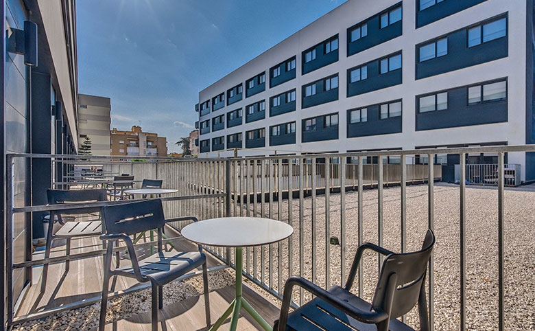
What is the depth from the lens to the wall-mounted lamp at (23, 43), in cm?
216.2
